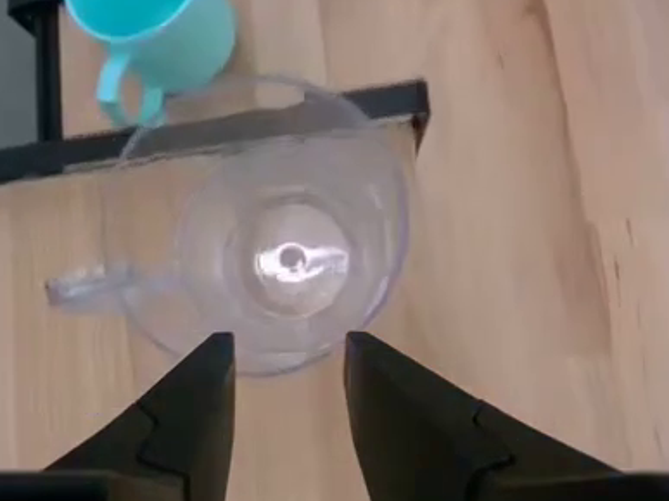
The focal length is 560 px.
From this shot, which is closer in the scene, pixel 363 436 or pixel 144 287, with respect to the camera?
pixel 363 436

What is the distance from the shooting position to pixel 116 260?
0.219 meters

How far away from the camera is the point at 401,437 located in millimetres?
81

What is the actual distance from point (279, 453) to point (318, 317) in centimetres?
5.2

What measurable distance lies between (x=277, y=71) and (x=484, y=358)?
0.227 meters

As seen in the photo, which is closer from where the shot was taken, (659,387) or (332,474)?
(332,474)

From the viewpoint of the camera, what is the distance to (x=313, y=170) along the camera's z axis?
8.43 inches

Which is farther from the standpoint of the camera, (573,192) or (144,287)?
(573,192)

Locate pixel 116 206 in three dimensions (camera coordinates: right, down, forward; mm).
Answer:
(-90, -18, 221)

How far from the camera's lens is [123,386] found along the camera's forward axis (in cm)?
21.1

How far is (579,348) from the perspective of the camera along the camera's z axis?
0.342 m

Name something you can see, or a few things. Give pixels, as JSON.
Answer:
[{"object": "small clear cup", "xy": [291, 263]}, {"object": "black shelf bar", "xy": [213, 133]}]

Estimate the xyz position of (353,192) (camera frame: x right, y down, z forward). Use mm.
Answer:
(6, -21, 214)

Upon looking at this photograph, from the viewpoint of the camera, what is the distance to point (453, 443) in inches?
2.68

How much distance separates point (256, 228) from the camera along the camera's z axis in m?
0.216

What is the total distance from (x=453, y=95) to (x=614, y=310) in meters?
0.158

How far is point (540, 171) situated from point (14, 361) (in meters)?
0.306

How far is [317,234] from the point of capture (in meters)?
0.216
